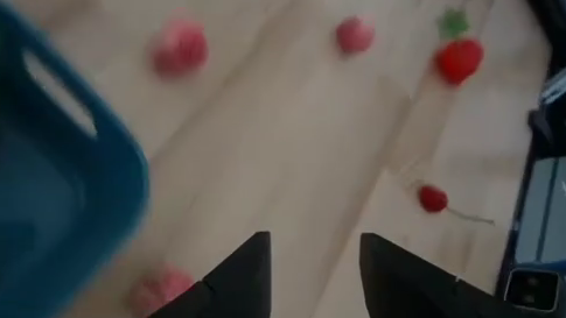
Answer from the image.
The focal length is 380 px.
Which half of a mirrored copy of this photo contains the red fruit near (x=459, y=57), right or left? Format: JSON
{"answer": "left"}
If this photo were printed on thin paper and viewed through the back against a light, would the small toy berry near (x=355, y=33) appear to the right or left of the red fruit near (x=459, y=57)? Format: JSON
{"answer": "right"}
